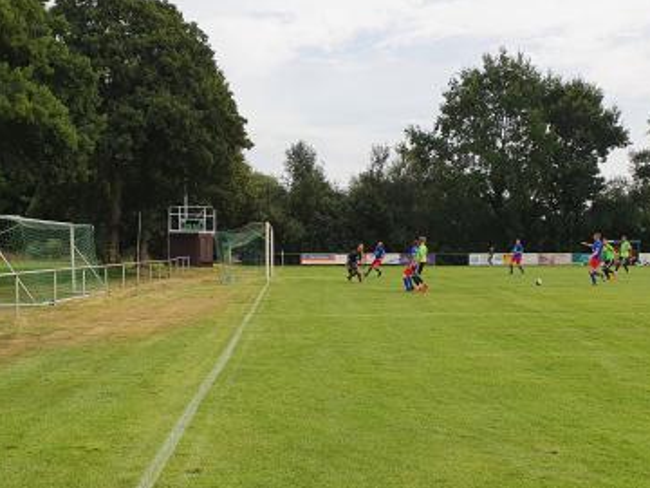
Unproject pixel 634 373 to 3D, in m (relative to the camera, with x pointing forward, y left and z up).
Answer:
(11.12, -4.02, -1.68)

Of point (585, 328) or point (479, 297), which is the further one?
point (479, 297)

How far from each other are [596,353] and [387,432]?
654 cm

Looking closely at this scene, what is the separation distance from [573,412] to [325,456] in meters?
3.04

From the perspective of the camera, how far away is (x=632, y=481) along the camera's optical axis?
608 centimetres

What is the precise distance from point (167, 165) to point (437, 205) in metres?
37.1

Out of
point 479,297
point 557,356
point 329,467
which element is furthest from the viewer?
point 479,297

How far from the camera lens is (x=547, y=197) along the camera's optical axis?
3054 inches

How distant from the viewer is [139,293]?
30.2 m

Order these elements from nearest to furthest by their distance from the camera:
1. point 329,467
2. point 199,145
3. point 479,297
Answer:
point 329,467 < point 479,297 < point 199,145

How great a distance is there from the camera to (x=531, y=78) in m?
78.3

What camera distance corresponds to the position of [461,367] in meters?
11.6

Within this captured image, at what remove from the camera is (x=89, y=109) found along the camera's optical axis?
36817 mm

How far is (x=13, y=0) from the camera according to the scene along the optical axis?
32.2m

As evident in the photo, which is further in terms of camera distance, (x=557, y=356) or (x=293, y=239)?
(x=293, y=239)

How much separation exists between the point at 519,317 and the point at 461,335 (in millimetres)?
4139

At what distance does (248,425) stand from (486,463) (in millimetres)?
2385

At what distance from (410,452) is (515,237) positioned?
71.8 meters

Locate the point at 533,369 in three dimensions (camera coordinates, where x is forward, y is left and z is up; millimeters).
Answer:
(11483, -2805, -1696)

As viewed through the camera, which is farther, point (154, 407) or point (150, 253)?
point (150, 253)

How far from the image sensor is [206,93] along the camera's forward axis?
49296mm

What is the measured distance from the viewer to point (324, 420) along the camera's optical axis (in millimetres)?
8168

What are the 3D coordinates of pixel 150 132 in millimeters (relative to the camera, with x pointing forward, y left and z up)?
(46607, 9535, 6042)
